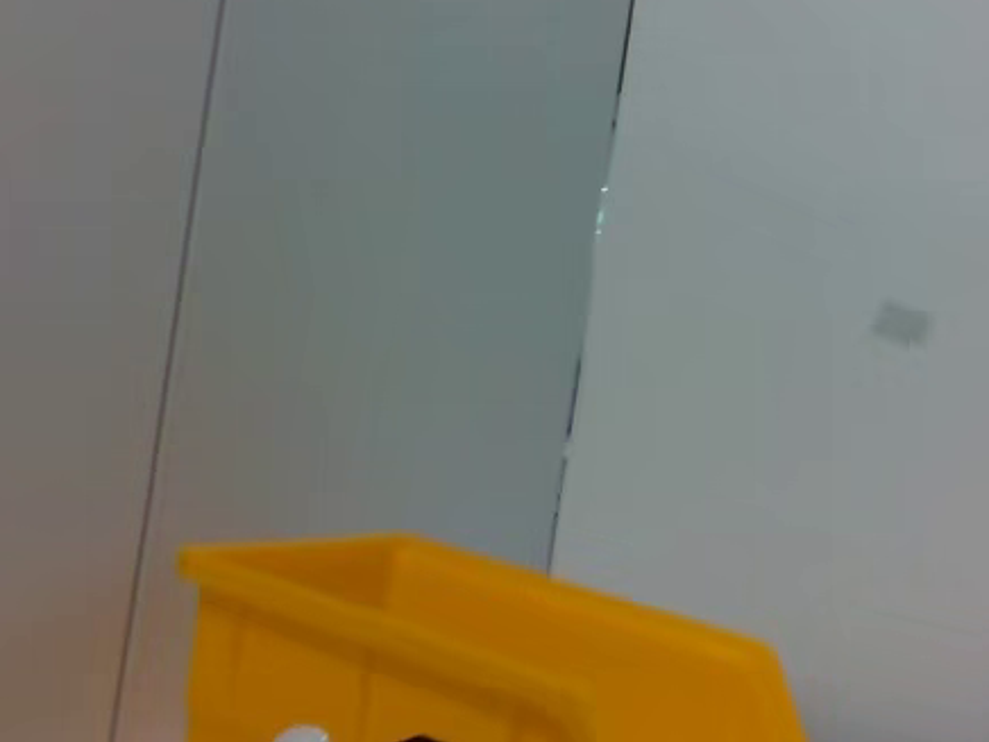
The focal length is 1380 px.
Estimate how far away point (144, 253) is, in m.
0.578
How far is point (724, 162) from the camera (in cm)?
91.8
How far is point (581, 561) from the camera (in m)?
0.942
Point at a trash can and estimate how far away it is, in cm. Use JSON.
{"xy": [470, 672], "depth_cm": 44.8}
